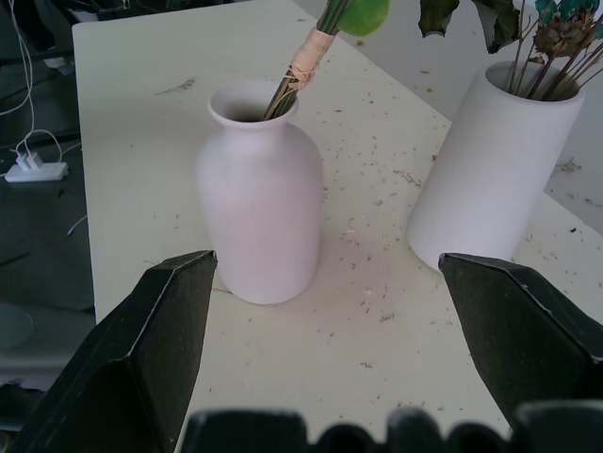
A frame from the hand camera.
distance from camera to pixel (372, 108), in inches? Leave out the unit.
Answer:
18.3
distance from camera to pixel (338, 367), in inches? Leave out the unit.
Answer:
9.7
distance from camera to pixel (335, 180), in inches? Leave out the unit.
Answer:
14.6
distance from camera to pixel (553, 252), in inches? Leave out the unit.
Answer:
12.4
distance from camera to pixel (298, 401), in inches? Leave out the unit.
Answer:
9.1
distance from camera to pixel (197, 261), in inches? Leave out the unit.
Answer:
3.6
